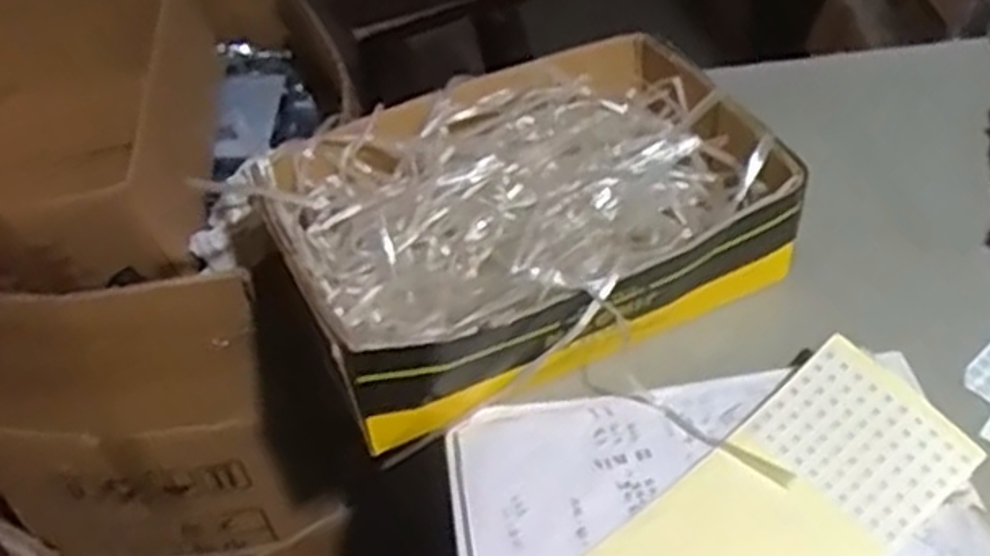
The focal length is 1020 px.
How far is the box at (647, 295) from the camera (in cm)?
75.7
